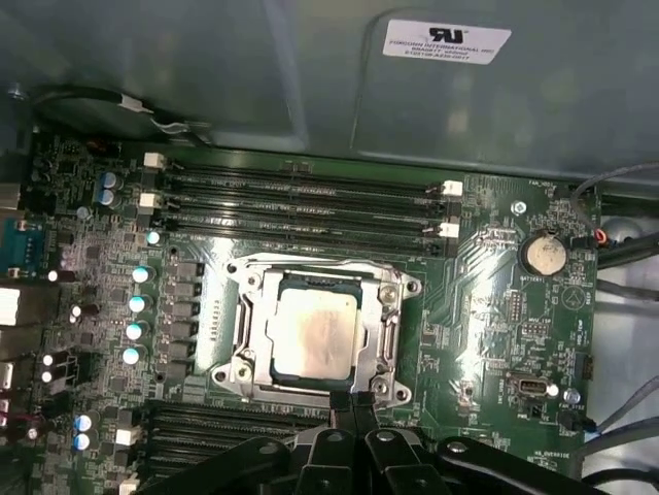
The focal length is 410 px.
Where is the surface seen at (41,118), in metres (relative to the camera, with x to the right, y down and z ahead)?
(-0.122, -0.057, 0.172)

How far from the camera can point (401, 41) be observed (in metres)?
0.107

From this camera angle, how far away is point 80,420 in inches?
7.93

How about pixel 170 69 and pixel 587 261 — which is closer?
pixel 170 69

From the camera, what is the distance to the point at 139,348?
208mm

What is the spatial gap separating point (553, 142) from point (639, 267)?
0.376ft

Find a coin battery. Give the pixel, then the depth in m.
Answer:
(543, 253), 0.206 m

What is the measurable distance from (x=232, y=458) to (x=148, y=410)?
12.3 cm

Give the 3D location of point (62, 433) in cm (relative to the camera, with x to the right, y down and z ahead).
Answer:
(-13.7, 9.4, 21.0)

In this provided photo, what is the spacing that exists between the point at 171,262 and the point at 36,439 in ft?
0.379

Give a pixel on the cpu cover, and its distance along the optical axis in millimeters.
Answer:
(255,328), 205 millimeters

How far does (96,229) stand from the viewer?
0.214m

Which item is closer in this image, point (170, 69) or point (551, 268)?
point (170, 69)

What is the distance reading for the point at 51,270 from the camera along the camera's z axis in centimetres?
20.2

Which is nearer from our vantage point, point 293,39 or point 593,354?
point 293,39

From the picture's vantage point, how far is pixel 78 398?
210mm

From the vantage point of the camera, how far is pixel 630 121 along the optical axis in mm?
140

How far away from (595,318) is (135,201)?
0.848 feet

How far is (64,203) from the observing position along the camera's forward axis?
8.48 inches
